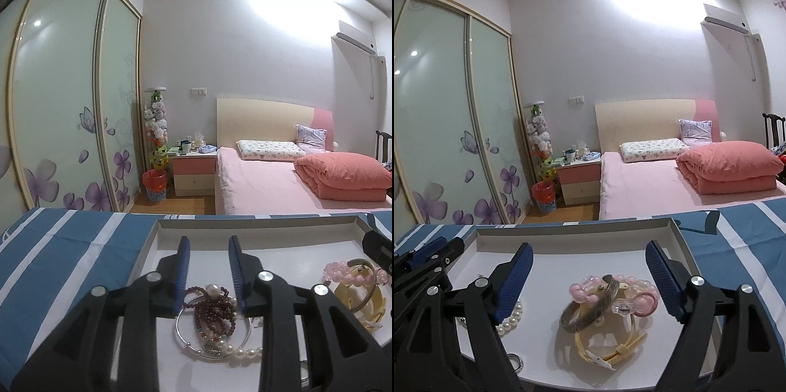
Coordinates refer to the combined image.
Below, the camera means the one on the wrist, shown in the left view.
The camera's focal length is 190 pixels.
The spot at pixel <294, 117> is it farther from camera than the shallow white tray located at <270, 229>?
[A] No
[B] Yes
B
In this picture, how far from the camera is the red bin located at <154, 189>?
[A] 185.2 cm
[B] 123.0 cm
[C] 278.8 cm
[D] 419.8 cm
A
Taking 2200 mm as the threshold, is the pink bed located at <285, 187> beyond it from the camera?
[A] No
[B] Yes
A
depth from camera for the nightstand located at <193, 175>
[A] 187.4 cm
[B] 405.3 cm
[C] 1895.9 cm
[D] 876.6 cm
A
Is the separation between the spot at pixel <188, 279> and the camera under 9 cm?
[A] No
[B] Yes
A
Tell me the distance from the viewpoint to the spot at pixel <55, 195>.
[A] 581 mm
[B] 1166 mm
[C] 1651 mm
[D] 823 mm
D
